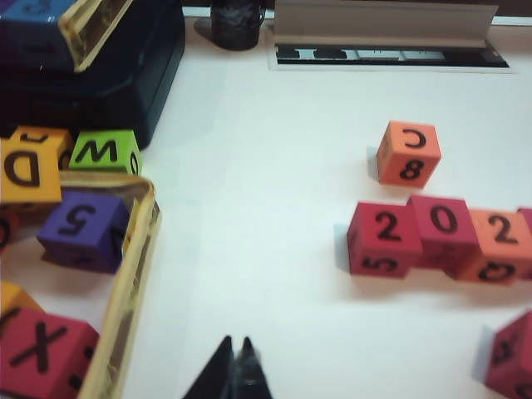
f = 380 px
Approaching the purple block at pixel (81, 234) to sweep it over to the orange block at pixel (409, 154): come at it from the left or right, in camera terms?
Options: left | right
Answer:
left
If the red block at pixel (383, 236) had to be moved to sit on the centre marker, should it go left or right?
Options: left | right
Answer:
left
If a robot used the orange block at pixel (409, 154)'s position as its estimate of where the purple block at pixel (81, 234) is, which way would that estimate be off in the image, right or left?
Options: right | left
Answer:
right
